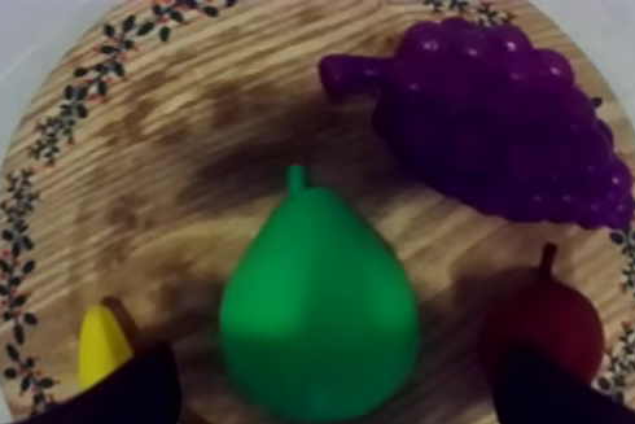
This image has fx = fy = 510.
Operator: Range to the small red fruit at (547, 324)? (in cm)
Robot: Approximately 15.8 cm.
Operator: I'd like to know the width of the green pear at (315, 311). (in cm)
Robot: Approximately 6.3 cm.
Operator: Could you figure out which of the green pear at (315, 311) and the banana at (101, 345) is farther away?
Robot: Looks like the banana.
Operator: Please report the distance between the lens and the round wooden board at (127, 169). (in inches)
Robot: It's roughly 7.5 in from the lens.
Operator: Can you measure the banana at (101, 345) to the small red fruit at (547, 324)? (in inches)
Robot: They're about 6.2 in apart.
